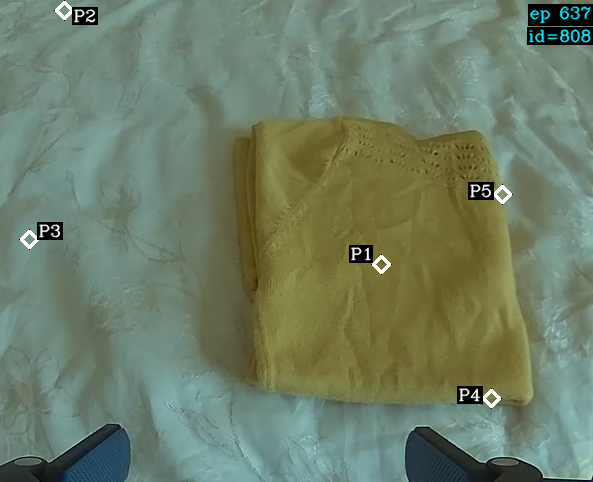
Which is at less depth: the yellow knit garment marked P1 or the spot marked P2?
the yellow knit garment marked P1
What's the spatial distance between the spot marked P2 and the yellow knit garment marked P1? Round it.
about 55 cm
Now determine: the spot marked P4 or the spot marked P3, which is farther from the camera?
the spot marked P3
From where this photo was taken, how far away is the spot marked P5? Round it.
about 42 cm
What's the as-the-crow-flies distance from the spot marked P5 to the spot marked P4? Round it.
about 19 cm
